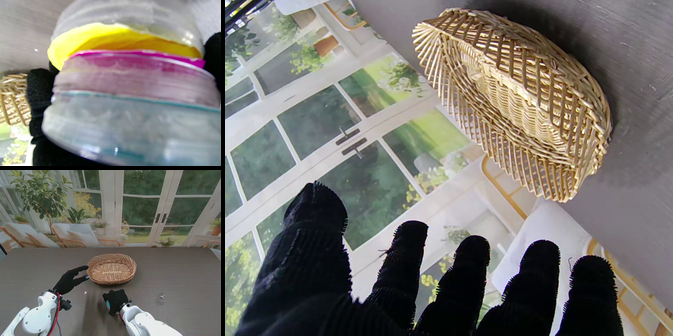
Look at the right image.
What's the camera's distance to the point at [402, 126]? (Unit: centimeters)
Close to 69.9 cm.
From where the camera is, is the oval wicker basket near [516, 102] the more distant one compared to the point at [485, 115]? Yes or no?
No.
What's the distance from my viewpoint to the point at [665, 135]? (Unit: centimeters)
Depth: 22.6 cm.
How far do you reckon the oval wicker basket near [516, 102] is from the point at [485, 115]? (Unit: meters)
0.088 m or so.
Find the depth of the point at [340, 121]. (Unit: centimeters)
73.3 cm or so.
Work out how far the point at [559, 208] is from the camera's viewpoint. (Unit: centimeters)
54.0 cm.
